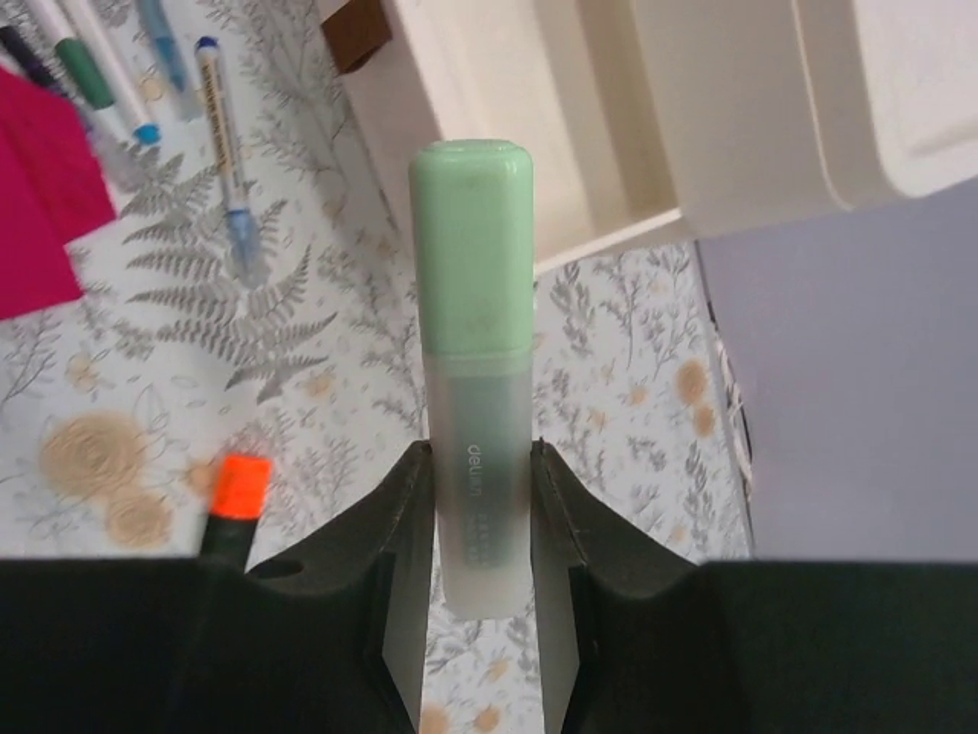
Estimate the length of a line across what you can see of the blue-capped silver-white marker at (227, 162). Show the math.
Physical size ≈ 13.4 cm
Opposite edges: (201, 39), (254, 287)
Size in pixels = √((254 − 201)² + (287 − 39)²) = 254 px
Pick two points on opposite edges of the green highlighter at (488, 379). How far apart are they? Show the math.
Physical size ≈ 2.2 cm
Opposite edges: (427, 379), (531, 379)
Size in pixels = 531 − 427 = 104 px
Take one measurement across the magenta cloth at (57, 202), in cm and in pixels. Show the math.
Physical size ≈ 9.8 cm
Opposite edges: (57, 97), (57, 303)
Size in pixels = 303 − 97 = 206 px
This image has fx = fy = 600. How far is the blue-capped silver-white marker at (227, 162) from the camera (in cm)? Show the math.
Depth = focal length × physical size ÷ size in pixels = 600 × 13.4 ÷ 254 = 31.7 cm
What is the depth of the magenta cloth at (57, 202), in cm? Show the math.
Depth = focal length × physical size ÷ size in pixels = 600 × 9.8 ÷ 206 = 28.5 cm
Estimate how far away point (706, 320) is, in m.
0.551
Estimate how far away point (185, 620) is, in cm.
3.2
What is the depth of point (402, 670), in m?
0.082
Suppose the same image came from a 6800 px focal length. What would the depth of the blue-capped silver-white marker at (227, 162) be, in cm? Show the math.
Depth = focal length × physical size ÷ size in pixels = 6800 × 13.4 ÷ 254 = 358.7 cm
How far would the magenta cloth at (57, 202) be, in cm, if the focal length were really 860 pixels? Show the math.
Depth = focal length × physical size ÷ size in pixels = 860 × 9.8 ÷ 206 = 40.9 cm
